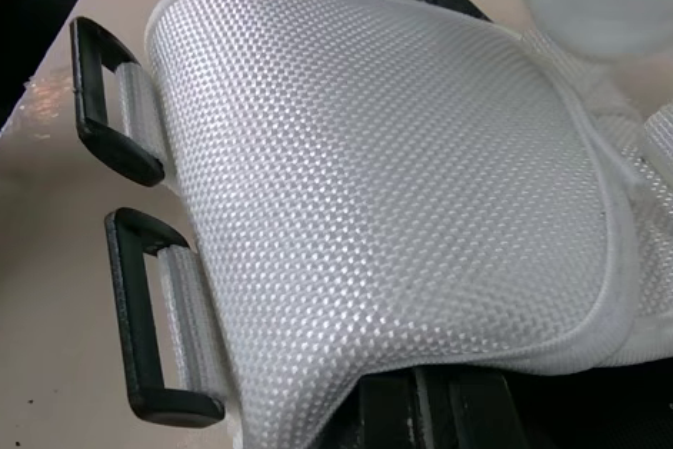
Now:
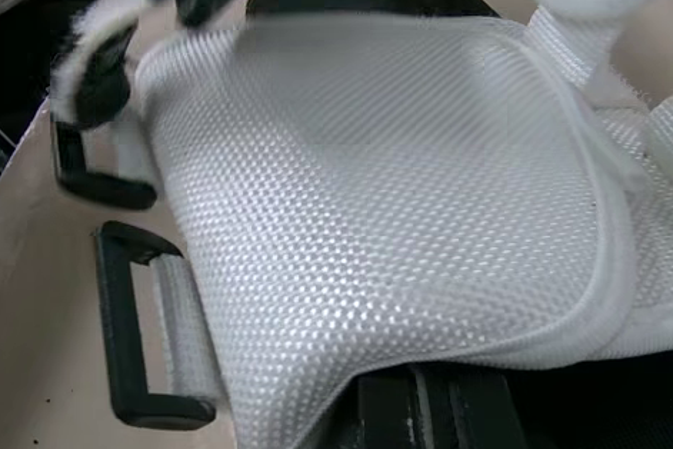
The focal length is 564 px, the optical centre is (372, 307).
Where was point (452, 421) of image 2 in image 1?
on the gripper
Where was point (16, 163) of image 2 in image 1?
out of view
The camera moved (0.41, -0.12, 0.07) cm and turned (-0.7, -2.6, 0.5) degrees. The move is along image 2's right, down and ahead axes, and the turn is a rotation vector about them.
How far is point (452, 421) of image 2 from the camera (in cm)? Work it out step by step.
Match in image 1: it moves with the camera, so can't triangulate
Depth by eye: about 6.3 cm
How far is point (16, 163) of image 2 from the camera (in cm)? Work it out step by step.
Match in image 1: out of view, so can't triangulate
Depth by eye: about 22.3 cm
